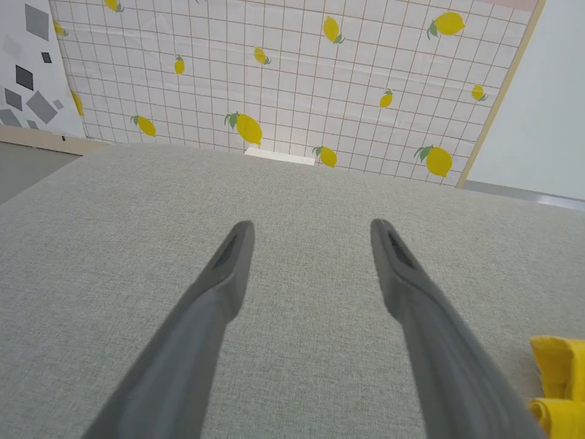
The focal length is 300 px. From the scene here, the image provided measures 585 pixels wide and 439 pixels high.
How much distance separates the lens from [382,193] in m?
0.368

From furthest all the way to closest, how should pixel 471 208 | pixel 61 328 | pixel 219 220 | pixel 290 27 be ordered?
pixel 290 27 → pixel 471 208 → pixel 219 220 → pixel 61 328

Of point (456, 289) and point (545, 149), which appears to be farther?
point (545, 149)

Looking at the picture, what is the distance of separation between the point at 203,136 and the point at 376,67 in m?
0.565

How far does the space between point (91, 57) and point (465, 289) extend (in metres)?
1.108

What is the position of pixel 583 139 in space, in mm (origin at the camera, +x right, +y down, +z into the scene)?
(998, -274, 944)

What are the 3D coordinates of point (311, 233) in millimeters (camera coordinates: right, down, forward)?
(18, 13, 282)

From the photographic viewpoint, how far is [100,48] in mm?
840

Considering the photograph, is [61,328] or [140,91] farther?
[140,91]

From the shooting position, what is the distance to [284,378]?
17.7cm

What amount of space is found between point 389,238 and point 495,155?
118.7cm

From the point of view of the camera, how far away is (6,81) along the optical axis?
94.4 cm

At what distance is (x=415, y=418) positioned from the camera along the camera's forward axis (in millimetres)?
165

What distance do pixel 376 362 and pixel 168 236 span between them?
0.196 m

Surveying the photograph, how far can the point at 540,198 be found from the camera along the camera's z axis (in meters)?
1.084

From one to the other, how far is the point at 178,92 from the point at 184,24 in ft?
0.624

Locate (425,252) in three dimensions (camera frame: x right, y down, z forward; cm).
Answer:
(12.3, 3.1, 27.4)

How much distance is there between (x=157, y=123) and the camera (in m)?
0.961

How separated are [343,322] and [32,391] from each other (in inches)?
7.30

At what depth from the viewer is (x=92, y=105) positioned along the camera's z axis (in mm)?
956

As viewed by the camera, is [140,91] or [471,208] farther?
[140,91]

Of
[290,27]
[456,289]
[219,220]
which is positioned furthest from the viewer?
[290,27]

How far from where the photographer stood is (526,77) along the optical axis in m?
0.867
